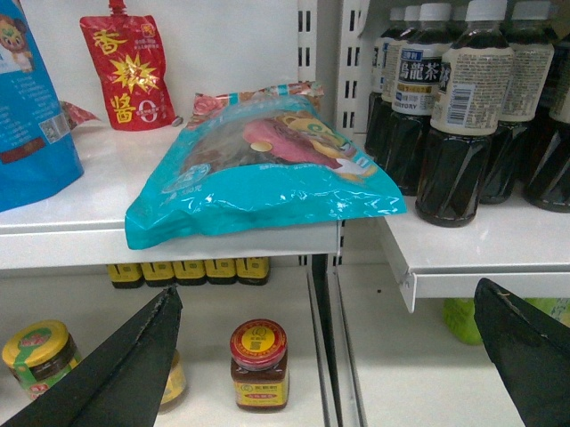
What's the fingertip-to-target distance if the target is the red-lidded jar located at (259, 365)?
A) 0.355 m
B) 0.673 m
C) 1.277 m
A
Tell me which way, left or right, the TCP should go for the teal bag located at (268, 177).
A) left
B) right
A
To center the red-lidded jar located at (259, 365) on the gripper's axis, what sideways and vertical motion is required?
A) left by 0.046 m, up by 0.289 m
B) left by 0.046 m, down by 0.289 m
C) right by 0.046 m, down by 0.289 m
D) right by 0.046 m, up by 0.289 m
B
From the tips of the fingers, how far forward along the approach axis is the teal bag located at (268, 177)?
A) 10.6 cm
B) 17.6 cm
B
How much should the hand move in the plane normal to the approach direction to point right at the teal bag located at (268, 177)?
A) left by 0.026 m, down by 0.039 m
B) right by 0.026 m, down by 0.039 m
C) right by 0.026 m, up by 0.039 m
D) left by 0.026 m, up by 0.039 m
A
